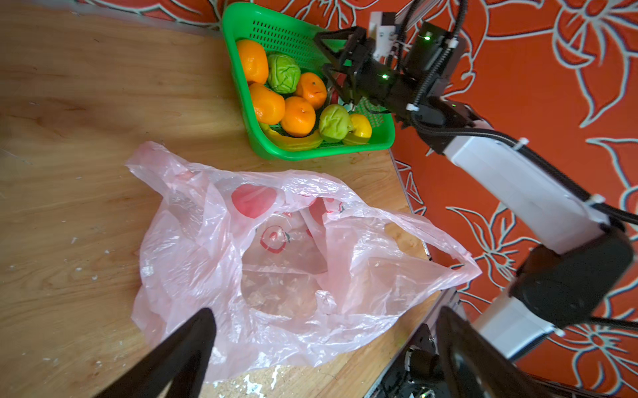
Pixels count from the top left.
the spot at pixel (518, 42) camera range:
500 mm
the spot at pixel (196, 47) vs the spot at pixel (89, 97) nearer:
the spot at pixel (89, 97)
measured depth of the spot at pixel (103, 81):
314 mm
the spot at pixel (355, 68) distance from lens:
378 mm
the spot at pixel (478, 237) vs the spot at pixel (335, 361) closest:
the spot at pixel (335, 361)
